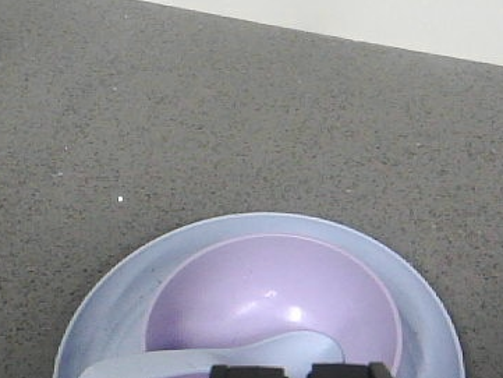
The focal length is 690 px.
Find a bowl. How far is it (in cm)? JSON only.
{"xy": [248, 289], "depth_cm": 40.9}
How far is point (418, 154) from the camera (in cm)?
54.7
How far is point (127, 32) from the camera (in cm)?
67.7
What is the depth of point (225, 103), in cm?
59.5
